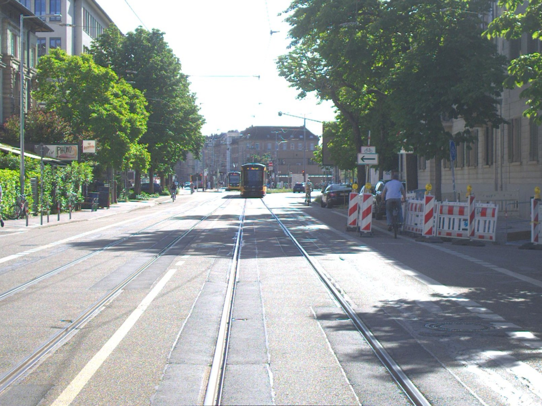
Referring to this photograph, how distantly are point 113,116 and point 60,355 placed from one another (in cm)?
6551

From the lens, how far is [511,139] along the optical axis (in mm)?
45532

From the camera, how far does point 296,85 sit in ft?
202

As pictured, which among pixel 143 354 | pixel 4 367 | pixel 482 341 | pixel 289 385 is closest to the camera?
pixel 289 385

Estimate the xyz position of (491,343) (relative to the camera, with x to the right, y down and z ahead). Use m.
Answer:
(2.13, 1.35, 11.26)

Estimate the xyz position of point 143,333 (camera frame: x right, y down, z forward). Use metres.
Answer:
(-1.29, 1.31, 11.71)

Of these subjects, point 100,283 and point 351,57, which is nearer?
point 100,283

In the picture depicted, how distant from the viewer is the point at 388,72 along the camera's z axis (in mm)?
41645

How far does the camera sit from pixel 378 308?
14093mm

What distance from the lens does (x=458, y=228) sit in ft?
114

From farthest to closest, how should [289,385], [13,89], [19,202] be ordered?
1. [13,89]
2. [19,202]
3. [289,385]

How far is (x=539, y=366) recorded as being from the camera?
9.65 meters

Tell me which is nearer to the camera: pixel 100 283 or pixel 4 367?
pixel 4 367

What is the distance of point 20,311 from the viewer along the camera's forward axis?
44.9ft

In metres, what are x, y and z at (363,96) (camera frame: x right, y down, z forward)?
(4.12, -4.70, 51.39)

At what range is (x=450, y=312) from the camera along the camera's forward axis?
13684 mm

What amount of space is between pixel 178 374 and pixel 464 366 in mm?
2426

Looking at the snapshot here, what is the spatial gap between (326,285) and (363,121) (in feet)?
144

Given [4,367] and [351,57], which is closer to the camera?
[4,367]

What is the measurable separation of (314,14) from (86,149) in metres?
31.4

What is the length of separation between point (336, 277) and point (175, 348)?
8.25 m

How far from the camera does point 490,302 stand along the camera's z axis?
1484 cm

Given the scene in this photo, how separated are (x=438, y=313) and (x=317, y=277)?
4.89 meters
